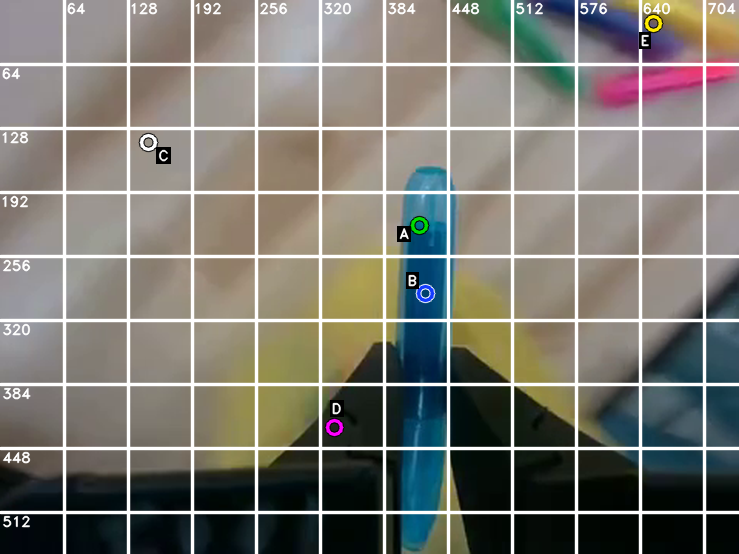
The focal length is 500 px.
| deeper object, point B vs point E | Point E |
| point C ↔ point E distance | 22.4cm |
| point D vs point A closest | Point D |
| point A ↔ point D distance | 4.6cm |
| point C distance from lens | 17.9cm |
